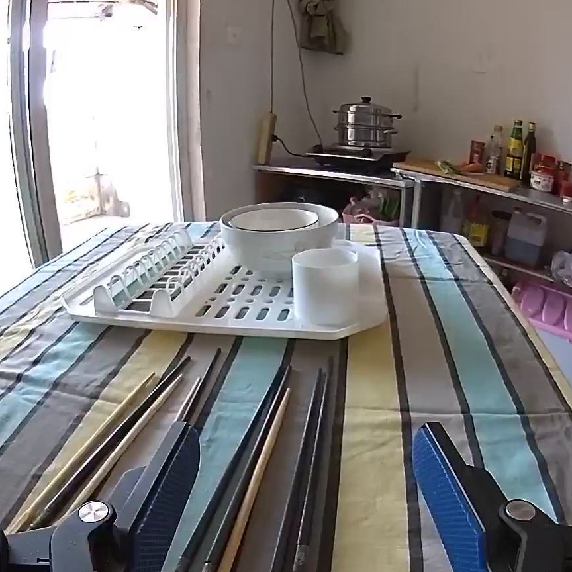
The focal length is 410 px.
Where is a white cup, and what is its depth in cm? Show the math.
Position in the image: (325, 286)
Edge pixels: (292, 286), (359, 286)
Apparent span = 359 - 292 = 67 px
Actual span: about 6.5 cm
Distance from the camera = focal length * actual span / apparent span = 410 * 6.5 / 67 = 39.8 cm
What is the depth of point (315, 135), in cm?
193.1
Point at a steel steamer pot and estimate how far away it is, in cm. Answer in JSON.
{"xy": [365, 124], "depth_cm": 150.3}
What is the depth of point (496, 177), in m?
1.349
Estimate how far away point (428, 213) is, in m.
1.516
